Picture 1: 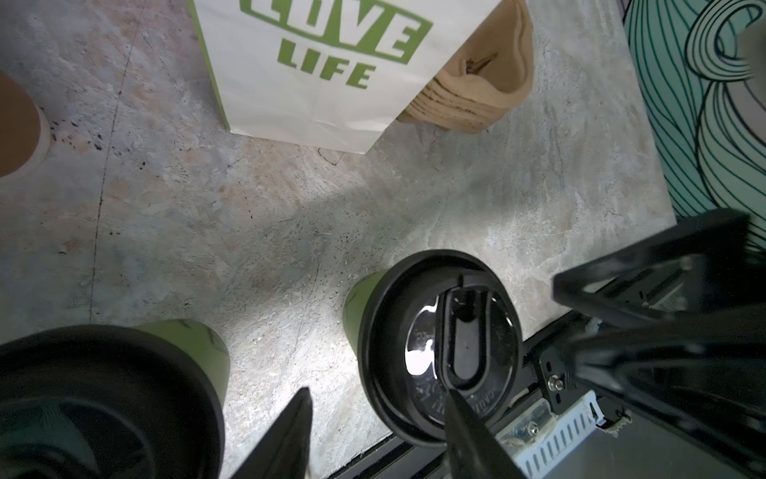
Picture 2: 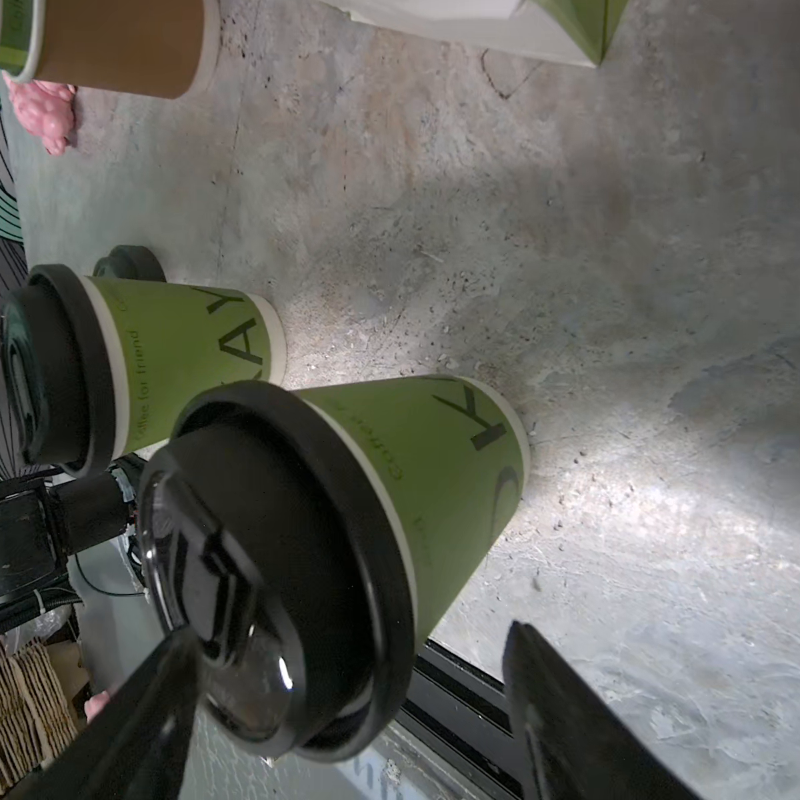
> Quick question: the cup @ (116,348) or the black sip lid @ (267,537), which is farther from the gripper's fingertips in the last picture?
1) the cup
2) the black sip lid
1) the cup
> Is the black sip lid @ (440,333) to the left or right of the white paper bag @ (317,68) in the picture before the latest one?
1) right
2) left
1) right
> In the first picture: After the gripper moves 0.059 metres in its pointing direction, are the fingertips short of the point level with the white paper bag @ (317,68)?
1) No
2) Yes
2) Yes
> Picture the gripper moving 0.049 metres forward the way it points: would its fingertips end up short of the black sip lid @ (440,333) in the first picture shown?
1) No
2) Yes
1) No
